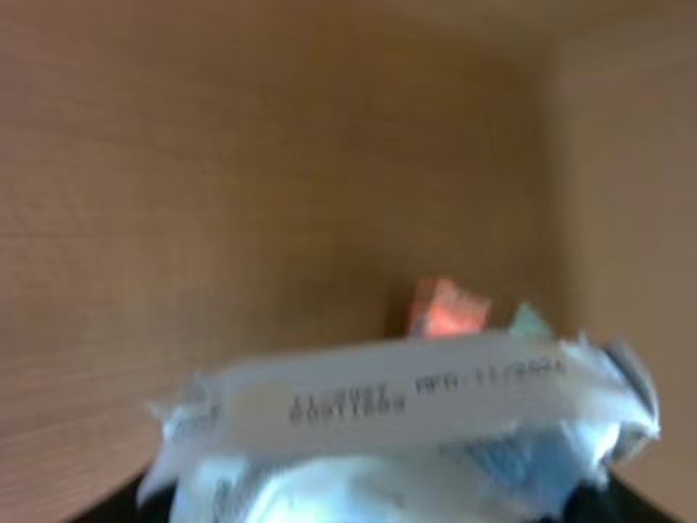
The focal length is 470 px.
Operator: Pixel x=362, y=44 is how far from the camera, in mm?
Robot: 317
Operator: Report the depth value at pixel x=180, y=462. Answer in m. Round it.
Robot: 0.07
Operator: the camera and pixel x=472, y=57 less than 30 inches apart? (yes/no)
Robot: Yes.
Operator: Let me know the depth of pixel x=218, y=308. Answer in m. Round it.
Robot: 0.23
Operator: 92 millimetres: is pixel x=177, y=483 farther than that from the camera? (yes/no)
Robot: No.
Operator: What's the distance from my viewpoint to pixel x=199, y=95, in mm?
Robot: 238
